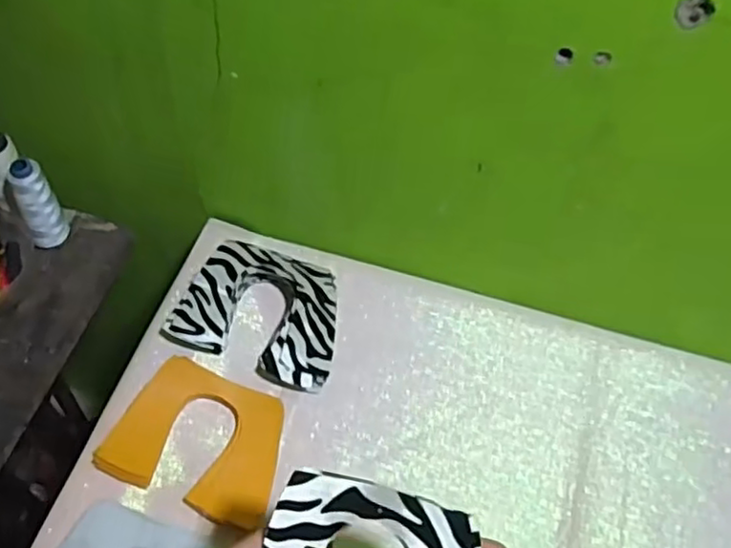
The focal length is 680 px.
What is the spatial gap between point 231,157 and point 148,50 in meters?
0.13

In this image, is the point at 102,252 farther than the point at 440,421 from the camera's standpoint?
Yes

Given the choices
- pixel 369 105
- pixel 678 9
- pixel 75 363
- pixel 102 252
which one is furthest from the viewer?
pixel 75 363

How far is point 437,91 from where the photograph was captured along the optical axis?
563 millimetres

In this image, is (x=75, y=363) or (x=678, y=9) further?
(x=75, y=363)

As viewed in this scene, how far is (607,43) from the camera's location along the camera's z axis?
50.5cm

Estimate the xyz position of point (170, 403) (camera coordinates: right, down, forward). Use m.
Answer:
(-0.187, 0.124, 0.621)

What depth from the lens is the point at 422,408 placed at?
26.16 inches

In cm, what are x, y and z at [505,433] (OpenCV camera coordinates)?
(12.4, 15.0, 66.1)

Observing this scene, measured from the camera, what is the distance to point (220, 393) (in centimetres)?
63.8

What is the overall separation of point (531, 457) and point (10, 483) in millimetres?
1036

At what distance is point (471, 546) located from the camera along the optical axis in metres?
0.42

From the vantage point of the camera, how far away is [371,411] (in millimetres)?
655

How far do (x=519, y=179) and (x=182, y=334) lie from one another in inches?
13.19

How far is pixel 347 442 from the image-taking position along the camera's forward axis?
63.4 centimetres

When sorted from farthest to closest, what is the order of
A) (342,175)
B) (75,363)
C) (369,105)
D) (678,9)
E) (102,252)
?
(75,363) > (102,252) > (342,175) > (369,105) > (678,9)

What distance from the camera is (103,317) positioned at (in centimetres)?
109.5

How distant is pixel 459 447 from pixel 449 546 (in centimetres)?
23.0

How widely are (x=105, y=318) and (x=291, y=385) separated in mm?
582

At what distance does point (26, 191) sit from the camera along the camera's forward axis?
0.66 m

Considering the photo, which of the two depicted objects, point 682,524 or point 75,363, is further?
point 75,363

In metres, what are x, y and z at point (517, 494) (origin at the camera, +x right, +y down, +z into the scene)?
(0.128, 0.196, 0.629)

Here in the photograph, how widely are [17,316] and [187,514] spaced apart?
0.952 feet
